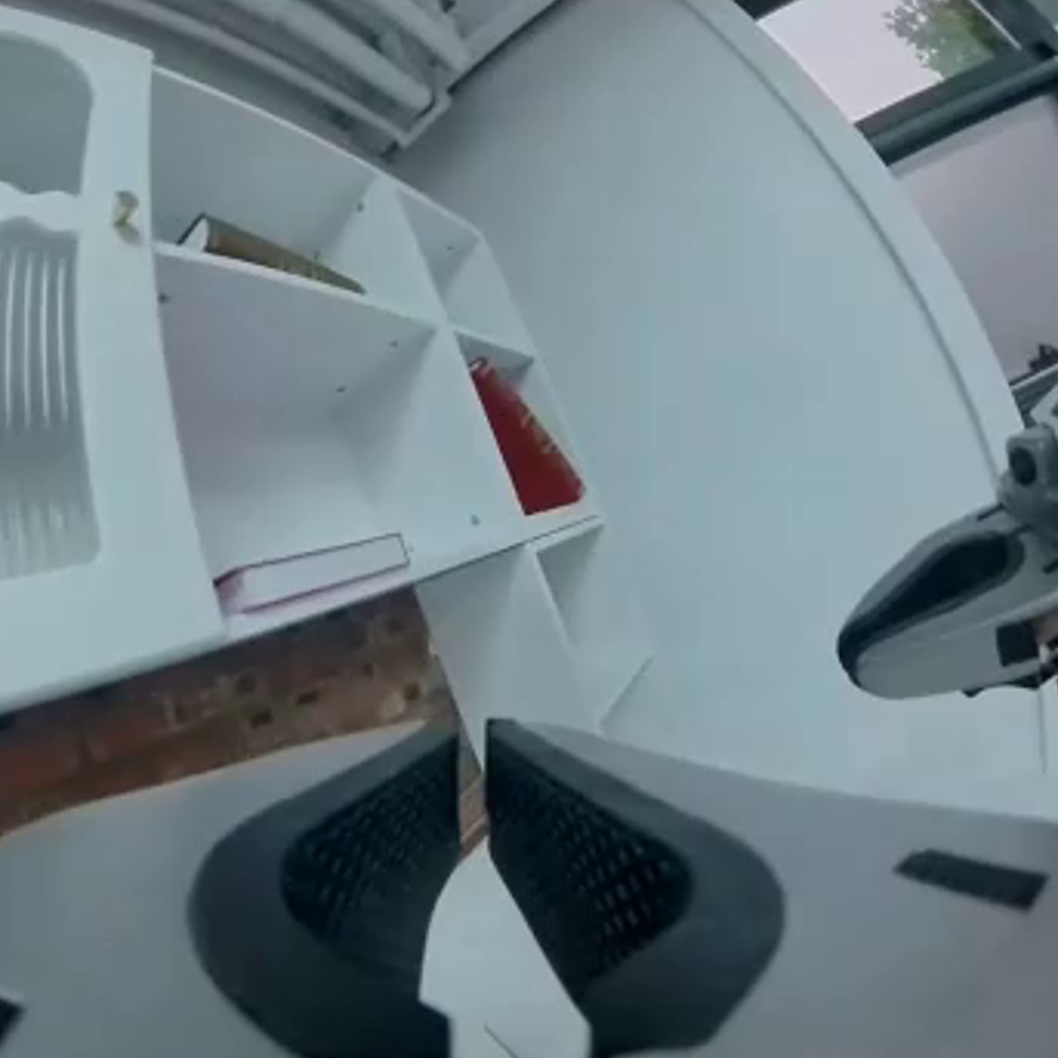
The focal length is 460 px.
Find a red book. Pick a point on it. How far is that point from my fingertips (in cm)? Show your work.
Where the fingertips would meet: at (502, 715), depth: about 11.0 cm
Red book: at (544, 479), depth: about 72.4 cm
Forward = object depth - fingertip depth = 72.4 - 11.0 = 61.4 cm
Right of the fingertips: about 10.8 cm
Down from the fingertips: about -8.8 cm
Straight-line distance = sqrt(forward^2 + right^2 + down^2) = sqrt(61.4^2 + 10.8^2 + (-8.8)^2) = 63.0 cm
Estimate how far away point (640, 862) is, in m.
0.060
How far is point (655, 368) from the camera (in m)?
1.045
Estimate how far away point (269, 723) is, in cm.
54.6
